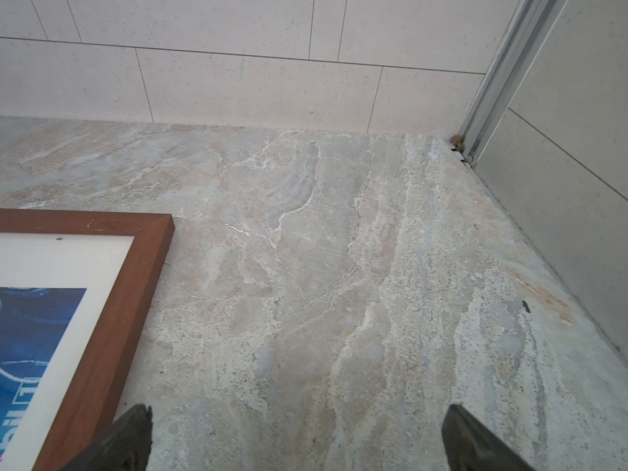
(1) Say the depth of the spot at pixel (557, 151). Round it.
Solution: Approximately 34 centimetres.
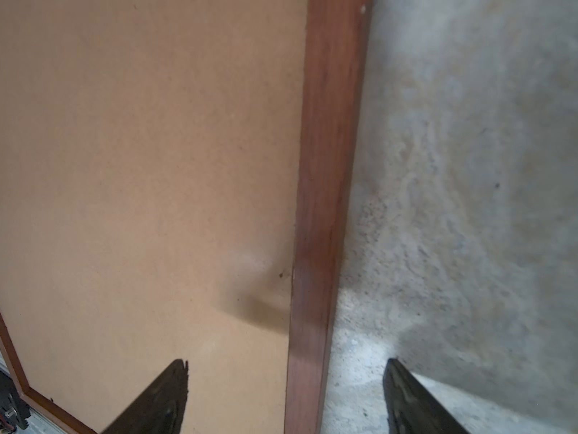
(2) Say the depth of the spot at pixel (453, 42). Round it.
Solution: Approximately 7 centimetres.
